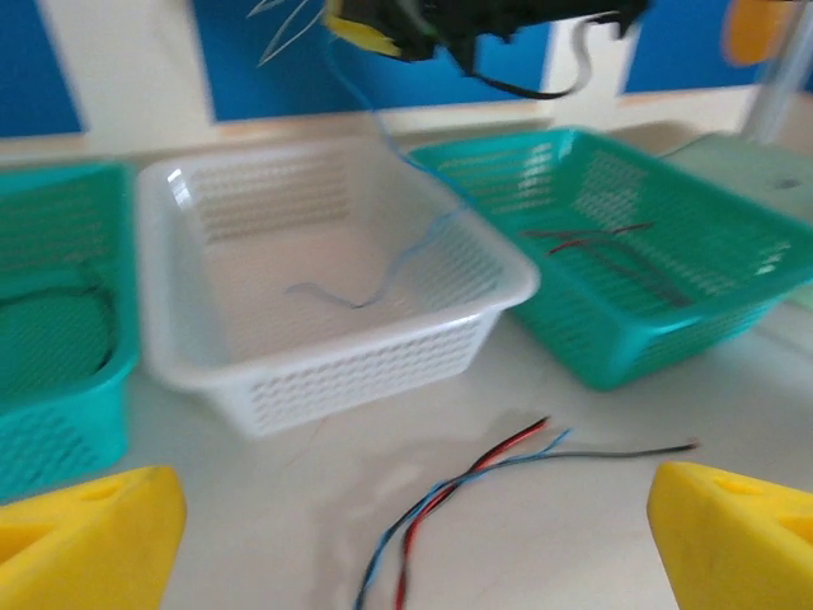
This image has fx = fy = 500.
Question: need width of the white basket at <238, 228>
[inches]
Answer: roughly 10.6 in

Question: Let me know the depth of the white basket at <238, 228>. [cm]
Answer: roughly 56.6 cm

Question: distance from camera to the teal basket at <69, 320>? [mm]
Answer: roughly 463 mm

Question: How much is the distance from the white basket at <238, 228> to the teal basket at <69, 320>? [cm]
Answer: roughly 19.1 cm

